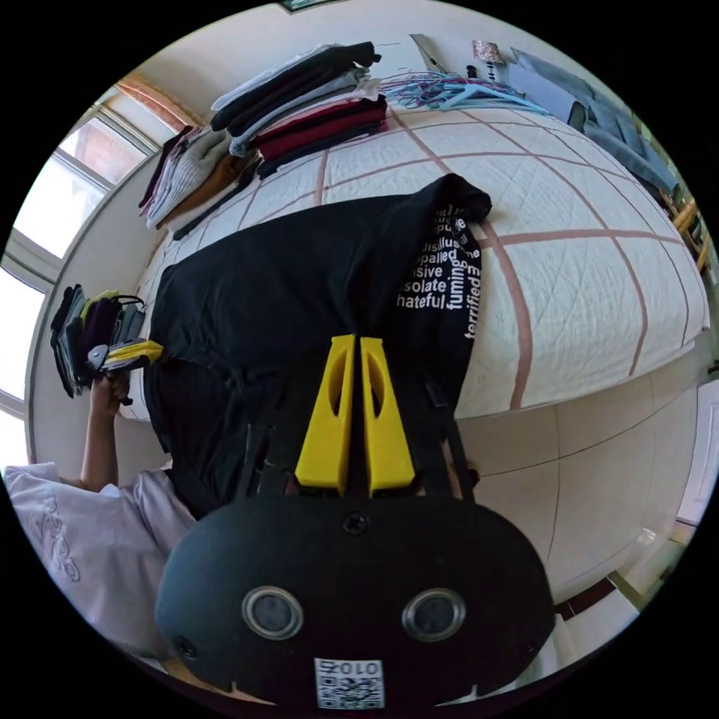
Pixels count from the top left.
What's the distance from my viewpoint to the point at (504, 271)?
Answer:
~0.155 meters
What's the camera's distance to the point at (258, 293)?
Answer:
~0.217 meters
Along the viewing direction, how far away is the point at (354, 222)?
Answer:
~0.198 meters
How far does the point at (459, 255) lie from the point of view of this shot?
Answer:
~0.157 meters
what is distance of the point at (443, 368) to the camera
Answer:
~0.168 meters
